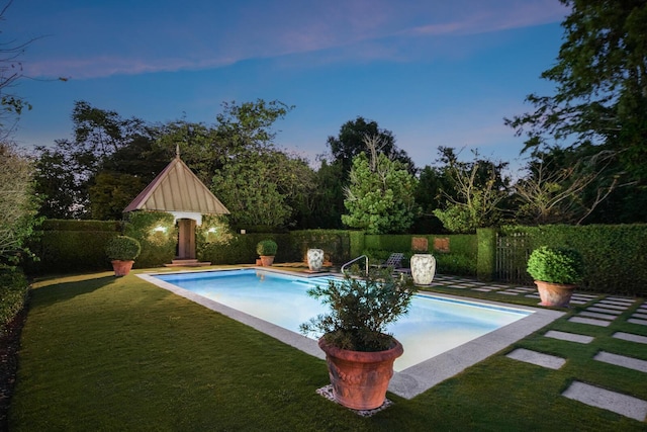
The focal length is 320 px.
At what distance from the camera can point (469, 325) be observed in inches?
258

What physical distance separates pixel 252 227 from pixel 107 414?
16333mm

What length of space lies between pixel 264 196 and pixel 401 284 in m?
17.7

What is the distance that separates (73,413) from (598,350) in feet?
19.4

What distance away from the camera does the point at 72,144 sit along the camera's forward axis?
26844 mm

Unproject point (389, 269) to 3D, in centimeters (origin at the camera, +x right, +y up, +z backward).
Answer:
(65, -53, -318)

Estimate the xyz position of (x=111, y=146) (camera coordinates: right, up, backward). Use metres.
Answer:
(-18.29, 6.02, -27.80)

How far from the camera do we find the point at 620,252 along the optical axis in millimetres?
8781

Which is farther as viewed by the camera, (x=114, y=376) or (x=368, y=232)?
(x=368, y=232)

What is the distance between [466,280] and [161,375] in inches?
407

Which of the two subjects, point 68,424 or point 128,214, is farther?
point 128,214

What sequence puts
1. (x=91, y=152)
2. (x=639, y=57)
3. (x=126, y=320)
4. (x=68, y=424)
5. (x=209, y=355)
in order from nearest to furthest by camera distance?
(x=68, y=424) < (x=209, y=355) < (x=126, y=320) < (x=639, y=57) < (x=91, y=152)

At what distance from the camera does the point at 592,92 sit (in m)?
14.5

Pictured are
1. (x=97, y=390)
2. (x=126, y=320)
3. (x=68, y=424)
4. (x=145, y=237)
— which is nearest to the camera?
(x=68, y=424)

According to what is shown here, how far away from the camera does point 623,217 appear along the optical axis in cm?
1606

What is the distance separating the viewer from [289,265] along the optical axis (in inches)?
651

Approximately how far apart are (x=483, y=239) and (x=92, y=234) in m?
15.5

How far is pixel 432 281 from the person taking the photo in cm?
1052

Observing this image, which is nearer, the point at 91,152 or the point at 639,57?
the point at 639,57

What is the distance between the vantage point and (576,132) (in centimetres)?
1595

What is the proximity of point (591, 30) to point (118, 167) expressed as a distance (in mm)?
29674

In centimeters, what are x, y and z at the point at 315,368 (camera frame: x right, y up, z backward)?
(-8, -170, -359)

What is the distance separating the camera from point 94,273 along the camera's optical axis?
12547mm
